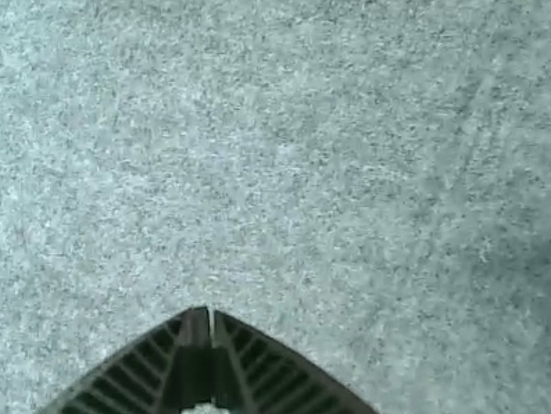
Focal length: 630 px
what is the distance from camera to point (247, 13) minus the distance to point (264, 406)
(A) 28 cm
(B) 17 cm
(B) 17 cm
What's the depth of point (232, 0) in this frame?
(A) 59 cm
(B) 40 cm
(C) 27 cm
(C) 27 cm
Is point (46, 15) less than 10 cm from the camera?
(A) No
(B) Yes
(A) No
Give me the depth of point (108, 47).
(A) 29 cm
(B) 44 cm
(A) 29 cm
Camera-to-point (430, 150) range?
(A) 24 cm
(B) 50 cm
(A) 24 cm
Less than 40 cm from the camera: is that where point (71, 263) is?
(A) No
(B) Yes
(B) Yes
